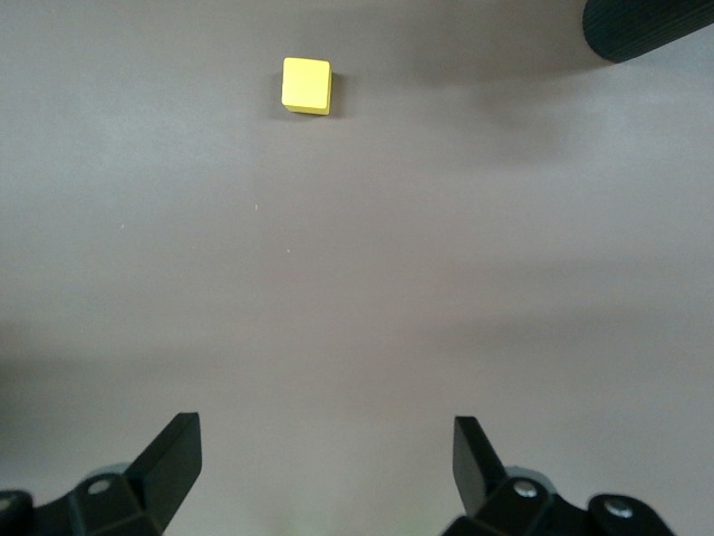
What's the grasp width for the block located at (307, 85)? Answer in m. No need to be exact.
approx. 0.05 m
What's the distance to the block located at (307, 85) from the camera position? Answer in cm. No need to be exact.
approx. 47 cm
